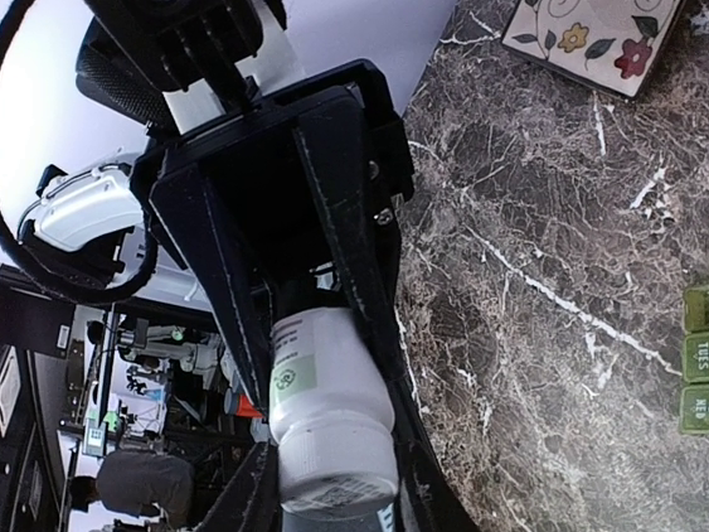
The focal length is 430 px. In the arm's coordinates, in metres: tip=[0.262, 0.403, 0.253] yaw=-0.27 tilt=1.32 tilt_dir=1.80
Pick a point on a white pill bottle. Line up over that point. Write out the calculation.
White pill bottle: at (331, 415)
Where the gripper would land: (676, 425)
Gap right in the picture: about 0.017 m (as if seen from straight overhead; perspective puts the point's pixel left of the landing spot)
Gap up in the picture: about 0.008 m
Picture right, in the arm's axes = (cos(yaw), sin(yaw)) = (cos(-0.27), sin(-0.27)) = (0.964, -0.267)
Picture up, in the arm's axes = (-sin(yaw), cos(yaw)) = (0.267, 0.964)
Move = gap right * picture right + gap up * picture up = 0.017 * (0.964, -0.267) + 0.008 * (0.267, 0.964) = (0.019, 0.003) m
Target = tip + move = (0.262, 0.403) + (0.019, 0.003) = (0.281, 0.406) m
Distance to move = sqrt(0.019^2 + 0.003^2) = 0.019 m
Already lined up (within 0.02 m)? 0.019 < 0.02, so yes
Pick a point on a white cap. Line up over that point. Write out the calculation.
White cap: at (338, 460)
Where the gripper would land: (676, 425)
Gap right in the picture: about 0.020 m (as if seen from straight overhead; perspective puts the point's pixel left of the landing spot)
Gap up in the picture: about -0.002 m
Picture right, in the arm's axes = (cos(yaw), sin(yaw)) = (cos(-0.27), sin(-0.27)) = (0.964, -0.267)
Picture up, in the arm's axes = (-sin(yaw), cos(yaw)) = (0.267, 0.964)
Move = gap right * picture right + gap up * picture up = 0.020 * (0.964, -0.267) + (-0.002) * (0.267, 0.964) = (0.019, -0.007) m
Target = tip + move = (0.262, 0.403) + (0.019, -0.007) = (0.281, 0.396) m
Distance to move = sqrt(0.019^2 + (-0.007)^2) = 0.02025 m
Already lined up (within 0.02 m)? 0.02025 >= 0.02, so no
